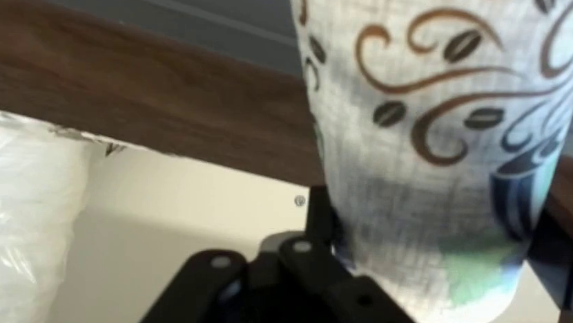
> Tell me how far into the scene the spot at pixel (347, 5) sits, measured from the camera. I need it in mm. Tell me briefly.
The spot at pixel (347, 5) sits about 90 mm away.
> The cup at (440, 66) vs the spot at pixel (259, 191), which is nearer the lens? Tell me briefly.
The cup at (440, 66) is closer to the camera.
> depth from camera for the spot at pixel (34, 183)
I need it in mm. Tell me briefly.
375 mm from the camera.
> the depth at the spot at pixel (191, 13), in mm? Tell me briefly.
That's 577 mm.
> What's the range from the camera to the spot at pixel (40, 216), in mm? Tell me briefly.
It's about 386 mm away.
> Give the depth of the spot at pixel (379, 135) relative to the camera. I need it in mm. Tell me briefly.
That's 107 mm.
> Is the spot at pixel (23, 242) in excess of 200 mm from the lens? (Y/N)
Y
